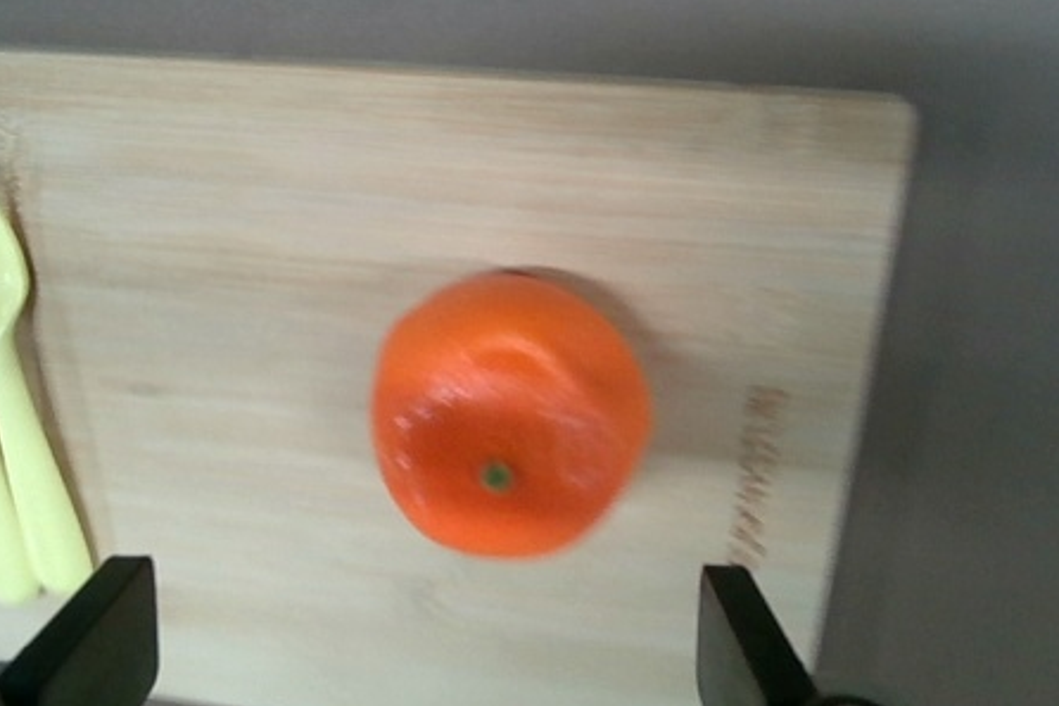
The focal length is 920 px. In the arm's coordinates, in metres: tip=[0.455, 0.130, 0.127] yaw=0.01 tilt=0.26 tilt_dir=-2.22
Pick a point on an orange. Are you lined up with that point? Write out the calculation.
Orange: at (514, 410)
Going straight down, the gripper lands at: (488, 439)
Offset right in the picture ≈ 0.006 m
Offset up in the picture ≈ 0.008 m
Picture right, in the arm's axes = (cos(yaw), sin(yaw)) = (cos(0.01), sin(0.01)) = (1.000, 0.010)
Picture up, in the arm's axes = (-sin(yaw), cos(yaw)) = (-0.010, 1.000)
Move = offset right · picture right + offset up · picture up = 0.006 · (1.000, 0.010) + 0.008 · (-0.010, 1.000) = (0.006, 0.008) m
New position = tip + move = (0.455, 0.130) + (0.006, 0.008) = (0.461, 0.138) m
Length of the move = √(0.006² + 0.008²) = 0.010 m
Lined up (within 0.02 m)? 0.010 < 0.02, so yes
